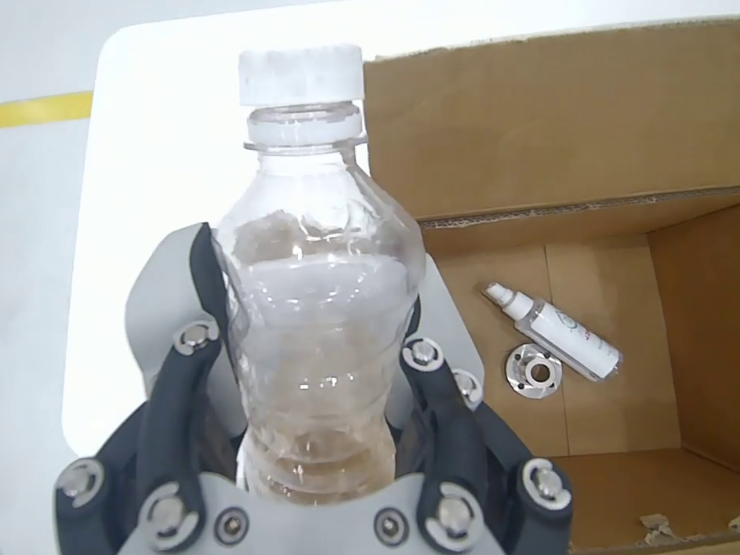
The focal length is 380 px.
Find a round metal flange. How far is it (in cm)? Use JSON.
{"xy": [532, 374], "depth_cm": 37.9}
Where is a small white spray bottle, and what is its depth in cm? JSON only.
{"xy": [557, 329], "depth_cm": 35.7}
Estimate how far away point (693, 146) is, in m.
0.21
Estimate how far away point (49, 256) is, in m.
1.20
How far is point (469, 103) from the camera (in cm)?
19.6
